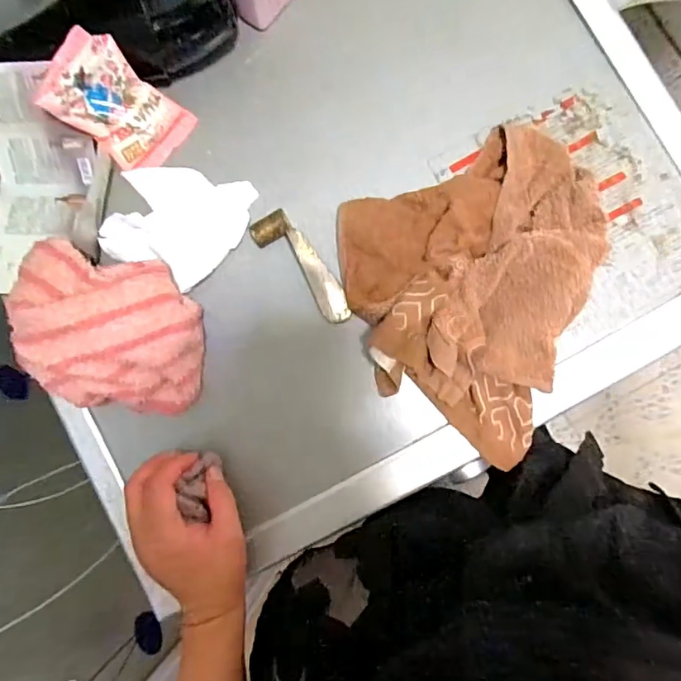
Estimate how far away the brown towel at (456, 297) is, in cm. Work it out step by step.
Opposite edges: (504, 124), (504, 471)
Real span ≈ 27.5 cm
Apparent span = 471 − 124 = 347 px
Focal length ≈ 520 px
Depth = focal length × real span ÷ apparent span = 520 × 27.5 ÷ 347 = 41.2 cm
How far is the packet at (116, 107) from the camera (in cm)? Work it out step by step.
Opposite edges: (54, 56), (176, 149)
Real span ≈ 12.8 cm
Apparent span = √((176 − 54)² + (149 − 56)²) = 153 px
Depth = focal length × real span ÷ apparent span = 520 × 12.8 ÷ 153 = 43.5 cm
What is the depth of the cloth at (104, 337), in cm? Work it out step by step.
Opposite edges: (7, 321), (203, 321)
Real span ≈ 15.3 cm
Apparent span = 203 − 7 = 196 px
Depth = focal length × real span ÷ apparent span = 520 × 15.3 ÷ 196 = 40.6 cm
